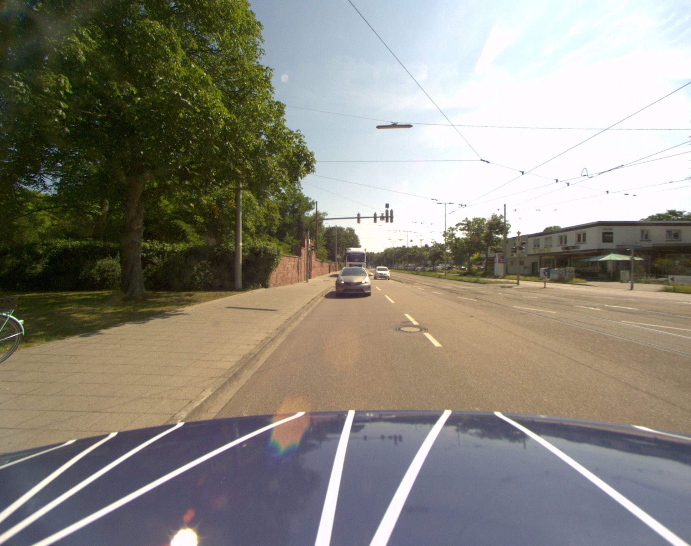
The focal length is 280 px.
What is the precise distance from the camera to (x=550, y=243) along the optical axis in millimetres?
41541

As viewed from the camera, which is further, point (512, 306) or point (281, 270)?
point (281, 270)

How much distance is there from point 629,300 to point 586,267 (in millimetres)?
29608

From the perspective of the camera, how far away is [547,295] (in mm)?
16213

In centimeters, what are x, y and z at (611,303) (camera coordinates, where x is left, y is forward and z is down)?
(-1234, 1291, 137)

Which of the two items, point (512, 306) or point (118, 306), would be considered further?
point (512, 306)

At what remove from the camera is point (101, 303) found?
9.40m

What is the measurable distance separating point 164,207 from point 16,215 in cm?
1080

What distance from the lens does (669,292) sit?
1949 centimetres

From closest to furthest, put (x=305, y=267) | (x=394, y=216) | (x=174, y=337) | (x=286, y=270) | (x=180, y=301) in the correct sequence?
(x=174, y=337) → (x=180, y=301) → (x=286, y=270) → (x=394, y=216) → (x=305, y=267)

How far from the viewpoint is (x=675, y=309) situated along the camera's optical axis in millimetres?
11001

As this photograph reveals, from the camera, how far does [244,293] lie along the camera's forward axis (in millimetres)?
13926

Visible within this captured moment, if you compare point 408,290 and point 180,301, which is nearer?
point 180,301

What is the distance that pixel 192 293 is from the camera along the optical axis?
13.7 metres

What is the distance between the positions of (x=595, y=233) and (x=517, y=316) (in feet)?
114

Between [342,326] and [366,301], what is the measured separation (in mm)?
5156

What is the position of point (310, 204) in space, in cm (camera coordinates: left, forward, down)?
(897, 7314, -1760)

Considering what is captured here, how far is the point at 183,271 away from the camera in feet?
44.6

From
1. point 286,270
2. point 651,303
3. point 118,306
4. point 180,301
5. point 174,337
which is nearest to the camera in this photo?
point 174,337

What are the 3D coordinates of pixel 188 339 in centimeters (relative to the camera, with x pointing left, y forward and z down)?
(321, 596, 136)

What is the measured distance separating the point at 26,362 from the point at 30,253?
47.6ft

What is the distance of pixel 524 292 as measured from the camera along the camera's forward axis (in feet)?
60.5

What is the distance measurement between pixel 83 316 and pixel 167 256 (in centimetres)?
714
